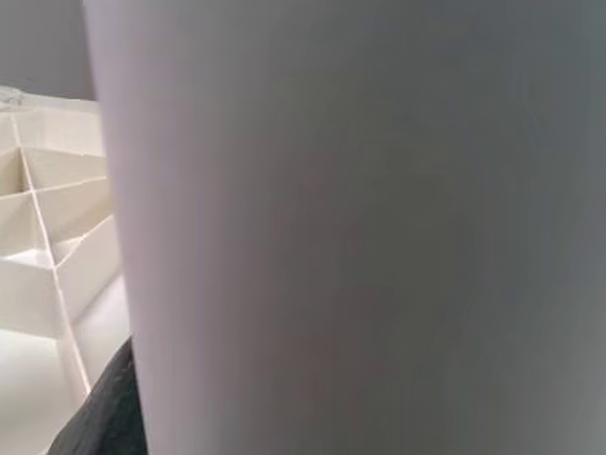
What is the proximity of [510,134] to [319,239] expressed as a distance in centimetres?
1.7

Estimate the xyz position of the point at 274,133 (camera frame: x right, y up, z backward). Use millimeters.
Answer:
(-2, 7, -47)

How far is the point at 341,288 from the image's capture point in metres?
0.05

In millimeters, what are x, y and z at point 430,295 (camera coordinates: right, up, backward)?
(11, -6, -51)

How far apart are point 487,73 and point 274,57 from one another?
1.6cm

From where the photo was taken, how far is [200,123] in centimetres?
4.9

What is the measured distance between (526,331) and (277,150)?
0.089 ft

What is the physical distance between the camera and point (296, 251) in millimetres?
50

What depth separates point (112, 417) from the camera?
6.1 cm

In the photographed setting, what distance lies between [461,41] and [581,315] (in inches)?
1.05

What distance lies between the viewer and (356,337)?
0.05m

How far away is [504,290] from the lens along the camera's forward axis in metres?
0.05

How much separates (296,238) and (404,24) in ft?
0.06

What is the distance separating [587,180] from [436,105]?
0.01 meters

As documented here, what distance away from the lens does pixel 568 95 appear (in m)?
0.05

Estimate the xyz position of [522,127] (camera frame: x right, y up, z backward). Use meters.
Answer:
(0.017, 0.008, -0.047)

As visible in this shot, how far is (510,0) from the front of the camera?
0.145 feet

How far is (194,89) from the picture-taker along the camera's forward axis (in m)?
0.05
